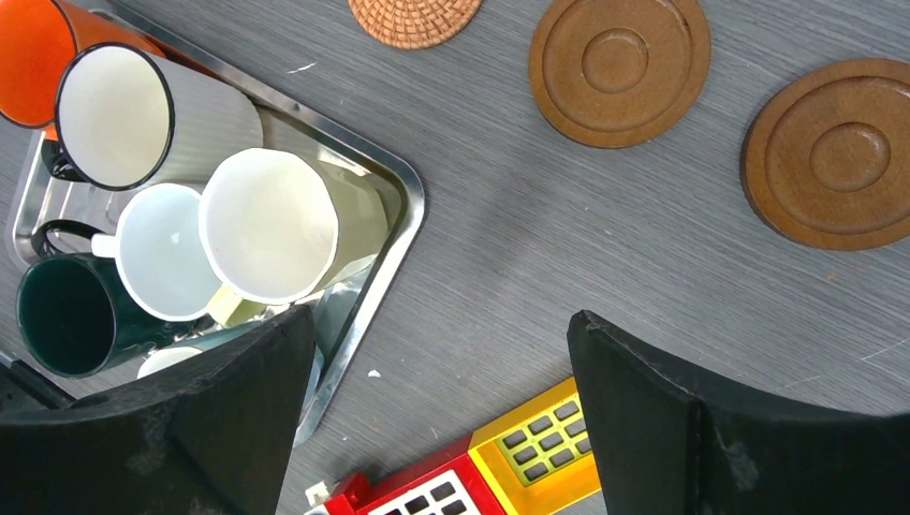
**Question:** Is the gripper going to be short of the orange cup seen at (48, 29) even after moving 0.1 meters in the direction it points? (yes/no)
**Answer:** Yes.

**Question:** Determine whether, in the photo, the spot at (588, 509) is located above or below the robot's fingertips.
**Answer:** Below.

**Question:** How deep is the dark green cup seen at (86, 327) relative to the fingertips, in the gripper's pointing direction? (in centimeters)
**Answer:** 11.0 centimeters.

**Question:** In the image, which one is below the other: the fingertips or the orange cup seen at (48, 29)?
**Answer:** The fingertips.

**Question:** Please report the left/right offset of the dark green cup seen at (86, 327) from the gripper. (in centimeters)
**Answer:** 27.9 centimeters left.

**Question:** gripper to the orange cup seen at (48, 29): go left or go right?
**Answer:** Left.

